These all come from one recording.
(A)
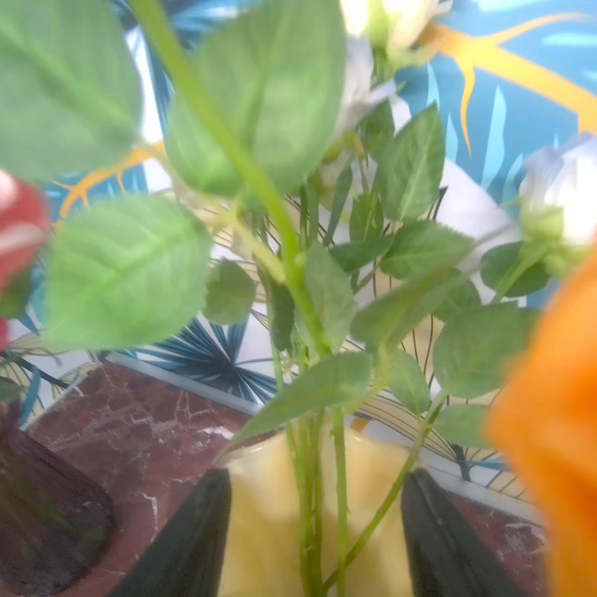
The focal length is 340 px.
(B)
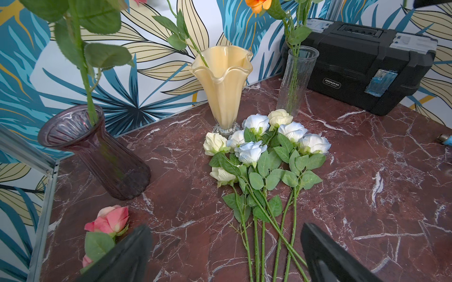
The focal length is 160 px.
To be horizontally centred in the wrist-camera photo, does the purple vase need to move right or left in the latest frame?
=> right
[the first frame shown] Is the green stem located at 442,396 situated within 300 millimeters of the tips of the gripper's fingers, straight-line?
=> yes
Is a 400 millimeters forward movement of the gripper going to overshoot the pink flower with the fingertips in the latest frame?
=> yes
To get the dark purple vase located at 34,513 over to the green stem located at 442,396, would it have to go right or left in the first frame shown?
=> right
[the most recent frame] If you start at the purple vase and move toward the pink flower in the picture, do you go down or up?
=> down
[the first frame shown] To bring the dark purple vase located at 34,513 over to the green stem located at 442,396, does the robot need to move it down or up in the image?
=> up
